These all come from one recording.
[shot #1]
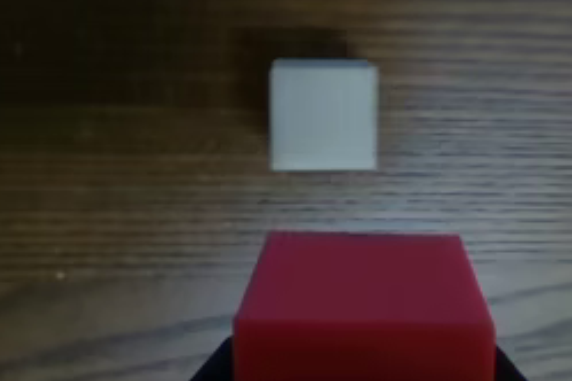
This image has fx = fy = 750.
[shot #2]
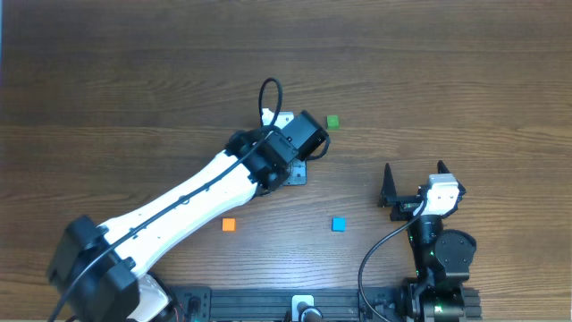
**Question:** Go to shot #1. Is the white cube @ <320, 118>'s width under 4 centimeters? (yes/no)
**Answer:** yes

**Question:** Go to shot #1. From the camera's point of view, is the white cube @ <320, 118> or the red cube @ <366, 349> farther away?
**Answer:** the white cube

